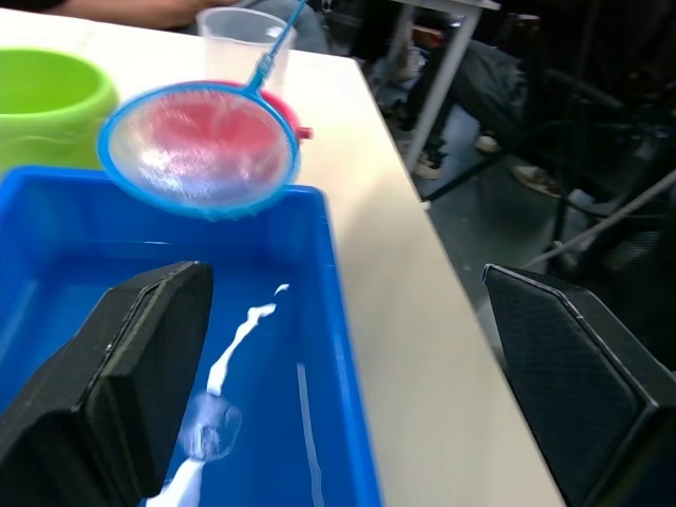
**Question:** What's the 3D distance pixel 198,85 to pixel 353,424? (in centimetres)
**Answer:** roughly 17.4 cm

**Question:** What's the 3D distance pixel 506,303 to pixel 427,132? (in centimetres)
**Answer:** roughly 135.4 cm

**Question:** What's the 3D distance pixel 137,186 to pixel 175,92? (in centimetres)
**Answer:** roughly 6.1 cm

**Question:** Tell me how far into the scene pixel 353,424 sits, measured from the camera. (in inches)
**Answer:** Its depth is about 7.0 in.

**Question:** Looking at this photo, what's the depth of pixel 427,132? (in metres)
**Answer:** 1.355 m, roughly.

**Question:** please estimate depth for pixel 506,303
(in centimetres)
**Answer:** About 9.2 cm.

